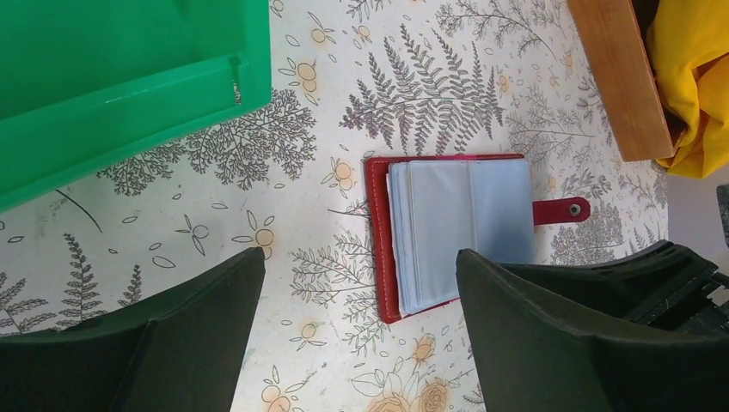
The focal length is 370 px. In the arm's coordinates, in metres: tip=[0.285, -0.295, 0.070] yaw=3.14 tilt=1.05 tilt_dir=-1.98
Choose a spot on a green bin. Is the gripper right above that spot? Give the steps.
Green bin: pixel (122, 69)
Where the gripper would land: (295, 248)
Gap right in the image: about -0.082 m
Gap up in the image: about 0.080 m
Image right, in the arm's axes = (cos(yaw), sin(yaw)) = (cos(3.14), sin(3.14)) = (-1.000, 0.002)
Image up, in the arm's axes = (-sin(yaw), cos(yaw)) = (-0.002, -1.000)
Move = gap right * image right + gap up * image up = -0.082 * (-1.000, 0.002) + 0.080 * (-0.002, -1.000) = (0.082, -0.080) m
Target = tip + move = (0.285, -0.295) + (0.082, -0.080) = (0.367, -0.375) m
Length of the move = sqrt(0.082^2 + (-0.080)^2) = 0.115 m
Lined up (within 0.02 m)? 0.115 >= 0.02, so no
